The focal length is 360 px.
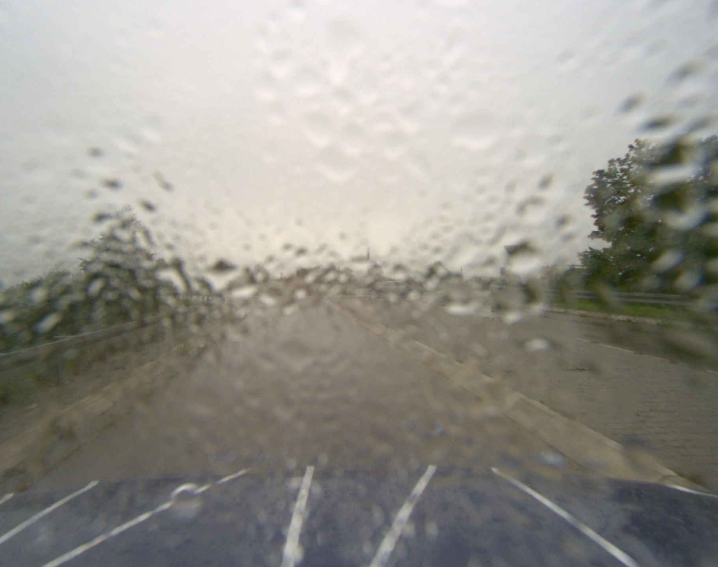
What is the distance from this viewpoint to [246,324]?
14.0 meters

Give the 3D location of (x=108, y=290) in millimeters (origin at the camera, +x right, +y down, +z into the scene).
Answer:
(-14552, 398, 19019)

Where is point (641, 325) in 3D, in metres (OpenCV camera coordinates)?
(8.52, 1.30, 12.42)

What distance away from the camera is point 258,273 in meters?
70.6

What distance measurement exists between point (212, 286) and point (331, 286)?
37.8m

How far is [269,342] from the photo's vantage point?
9536mm

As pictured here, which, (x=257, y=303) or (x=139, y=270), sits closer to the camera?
(x=139, y=270)

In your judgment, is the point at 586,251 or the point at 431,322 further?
the point at 586,251

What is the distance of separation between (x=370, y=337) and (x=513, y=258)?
18525 mm

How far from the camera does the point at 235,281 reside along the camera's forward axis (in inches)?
2687

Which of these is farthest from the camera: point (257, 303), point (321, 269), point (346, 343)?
point (321, 269)

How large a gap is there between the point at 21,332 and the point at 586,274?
38.5 meters

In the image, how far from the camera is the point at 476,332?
31.7 ft

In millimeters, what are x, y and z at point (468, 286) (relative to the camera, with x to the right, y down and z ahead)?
(17951, 638, 64463)

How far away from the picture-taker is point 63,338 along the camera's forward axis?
17479mm

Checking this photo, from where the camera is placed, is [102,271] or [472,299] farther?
[472,299]

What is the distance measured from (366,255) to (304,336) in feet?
45.5

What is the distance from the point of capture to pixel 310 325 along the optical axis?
42.0 feet

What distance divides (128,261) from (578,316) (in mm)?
22415

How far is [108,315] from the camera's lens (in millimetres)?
17847

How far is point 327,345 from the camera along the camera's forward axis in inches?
352

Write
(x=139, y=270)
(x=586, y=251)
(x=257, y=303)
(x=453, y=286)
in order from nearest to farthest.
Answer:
(x=139, y=270) < (x=257, y=303) < (x=586, y=251) < (x=453, y=286)

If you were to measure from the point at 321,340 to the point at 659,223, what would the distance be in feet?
73.5
